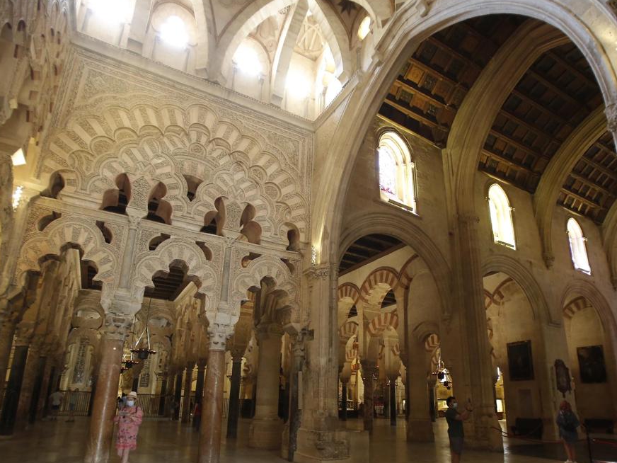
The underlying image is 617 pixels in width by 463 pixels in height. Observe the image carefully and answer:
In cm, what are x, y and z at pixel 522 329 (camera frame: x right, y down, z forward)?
(707, 323, 1412)

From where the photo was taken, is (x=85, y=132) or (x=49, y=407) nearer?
(x=85, y=132)

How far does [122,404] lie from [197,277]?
2.51 m

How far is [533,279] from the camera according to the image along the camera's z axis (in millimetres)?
13899

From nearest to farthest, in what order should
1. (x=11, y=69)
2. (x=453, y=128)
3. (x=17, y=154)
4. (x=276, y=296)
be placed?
1. (x=11, y=69)
2. (x=17, y=154)
3. (x=276, y=296)
4. (x=453, y=128)

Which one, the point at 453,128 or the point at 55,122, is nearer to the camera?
the point at 55,122

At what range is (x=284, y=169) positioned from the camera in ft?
32.9

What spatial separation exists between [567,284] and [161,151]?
1377cm

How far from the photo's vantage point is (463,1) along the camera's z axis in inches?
289

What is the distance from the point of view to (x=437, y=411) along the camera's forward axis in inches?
962

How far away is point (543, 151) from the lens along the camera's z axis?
14.8m

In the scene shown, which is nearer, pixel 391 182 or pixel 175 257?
pixel 175 257

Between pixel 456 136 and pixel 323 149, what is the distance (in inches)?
202

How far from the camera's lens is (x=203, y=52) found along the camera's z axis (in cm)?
981

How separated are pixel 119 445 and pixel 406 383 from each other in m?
8.95

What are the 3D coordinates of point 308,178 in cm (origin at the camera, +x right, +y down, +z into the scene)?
(2, -126, 1031)

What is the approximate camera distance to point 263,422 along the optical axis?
34.4 feet

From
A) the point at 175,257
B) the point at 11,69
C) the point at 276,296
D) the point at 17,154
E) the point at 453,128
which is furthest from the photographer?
the point at 453,128

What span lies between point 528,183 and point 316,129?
8.95 meters

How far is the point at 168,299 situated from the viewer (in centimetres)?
2166

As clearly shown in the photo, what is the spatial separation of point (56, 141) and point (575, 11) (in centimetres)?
809

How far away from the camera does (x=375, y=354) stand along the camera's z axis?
51.2 feet

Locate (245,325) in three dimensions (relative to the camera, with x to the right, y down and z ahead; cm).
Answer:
(-202, 302, 1408)
